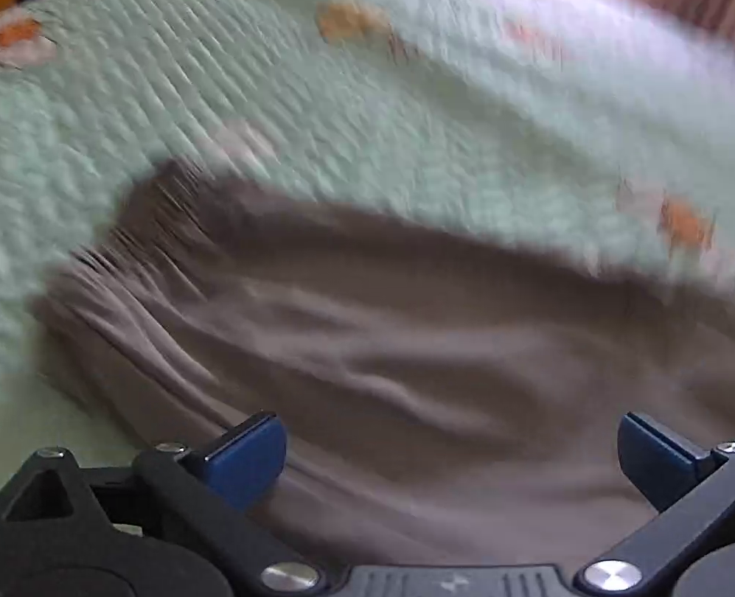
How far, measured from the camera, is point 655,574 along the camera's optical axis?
5.6cm

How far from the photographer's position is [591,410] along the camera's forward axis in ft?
0.697

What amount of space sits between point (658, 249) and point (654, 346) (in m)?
0.112

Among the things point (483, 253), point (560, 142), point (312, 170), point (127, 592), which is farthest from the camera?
point (560, 142)

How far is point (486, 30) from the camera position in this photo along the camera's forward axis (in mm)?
586

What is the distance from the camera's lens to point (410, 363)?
21.0 cm

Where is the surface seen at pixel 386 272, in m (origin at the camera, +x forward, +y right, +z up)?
(0.240, 0.008, 0.011)

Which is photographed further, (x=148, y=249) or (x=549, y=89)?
(x=549, y=89)

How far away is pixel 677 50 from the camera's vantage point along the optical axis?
0.889m

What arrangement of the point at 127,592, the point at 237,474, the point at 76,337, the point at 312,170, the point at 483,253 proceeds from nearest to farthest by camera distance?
the point at 127,592 < the point at 237,474 < the point at 76,337 < the point at 483,253 < the point at 312,170

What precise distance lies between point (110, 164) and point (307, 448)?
0.189 metres

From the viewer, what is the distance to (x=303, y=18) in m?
0.467

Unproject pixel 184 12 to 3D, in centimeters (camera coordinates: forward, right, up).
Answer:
(42.8, -17.3, 25.1)

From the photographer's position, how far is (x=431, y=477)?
0.185 metres

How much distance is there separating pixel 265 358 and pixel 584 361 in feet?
0.446

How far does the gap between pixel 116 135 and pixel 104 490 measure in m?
0.258

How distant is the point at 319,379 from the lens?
0.640 feet

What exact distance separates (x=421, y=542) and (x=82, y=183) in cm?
23.0

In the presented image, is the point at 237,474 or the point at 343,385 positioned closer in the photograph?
the point at 237,474

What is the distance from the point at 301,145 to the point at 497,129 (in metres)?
0.159

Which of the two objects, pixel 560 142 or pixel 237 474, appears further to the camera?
pixel 560 142

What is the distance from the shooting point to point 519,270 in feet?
0.836

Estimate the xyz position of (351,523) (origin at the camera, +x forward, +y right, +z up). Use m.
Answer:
(0.166, -0.007, -0.072)
